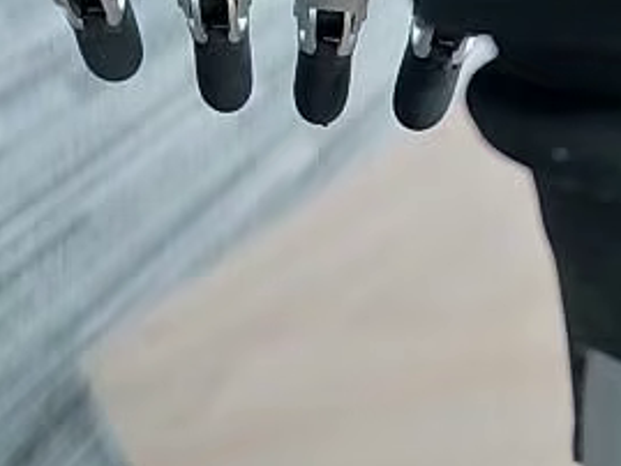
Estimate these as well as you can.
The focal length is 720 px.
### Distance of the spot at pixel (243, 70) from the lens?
19.0 cm

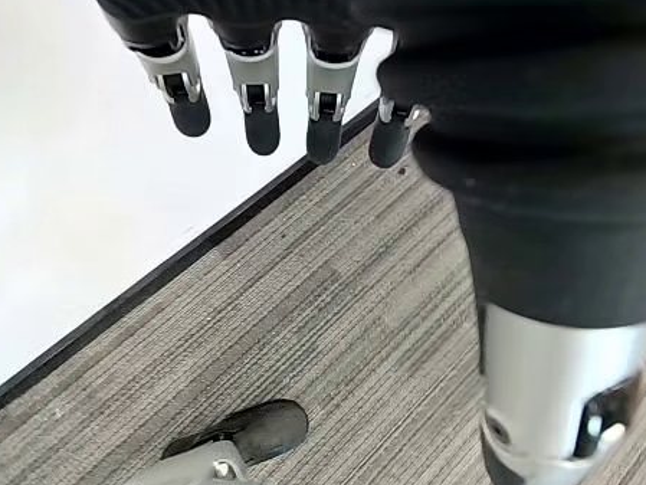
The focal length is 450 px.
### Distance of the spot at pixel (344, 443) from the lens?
57.9 cm

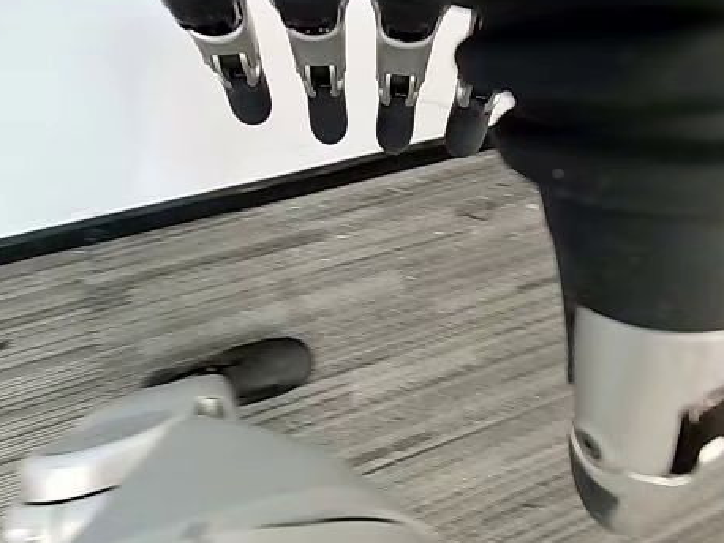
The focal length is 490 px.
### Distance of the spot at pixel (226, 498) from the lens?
19.7 cm

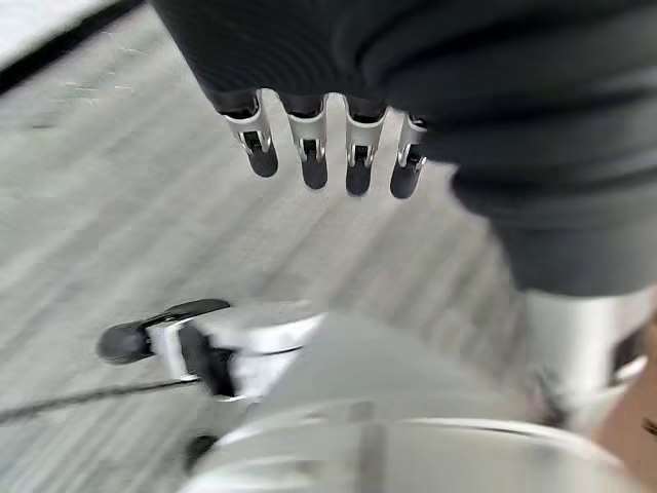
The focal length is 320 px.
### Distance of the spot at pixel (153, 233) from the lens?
57.1 cm

